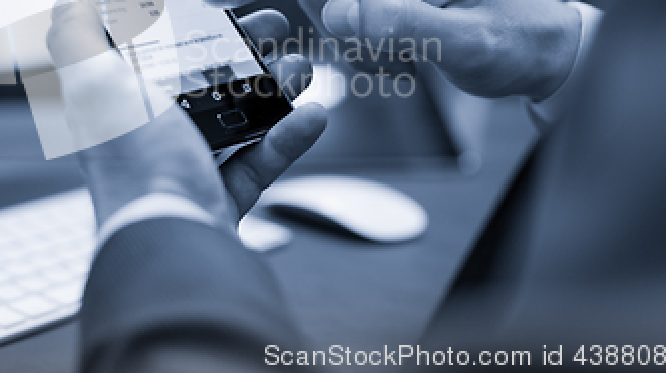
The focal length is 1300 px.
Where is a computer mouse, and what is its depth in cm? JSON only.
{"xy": [352, 205], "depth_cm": 66.3}
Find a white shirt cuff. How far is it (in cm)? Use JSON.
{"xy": [560, 95], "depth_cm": 56.0}
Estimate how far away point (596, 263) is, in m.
0.37
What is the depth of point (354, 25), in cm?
55.7
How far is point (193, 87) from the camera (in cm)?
55.3
